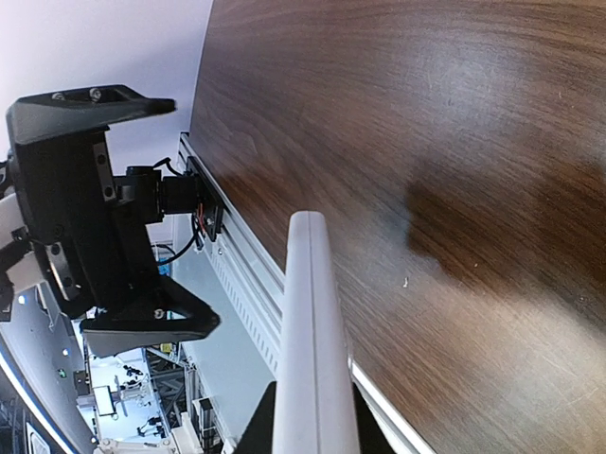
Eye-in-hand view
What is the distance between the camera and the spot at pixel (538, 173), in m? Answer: Roughly 0.117 m.
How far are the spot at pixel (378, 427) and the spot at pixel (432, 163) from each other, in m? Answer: They're about 0.141 m apart.
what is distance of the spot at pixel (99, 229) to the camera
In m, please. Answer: It's about 0.157 m away.
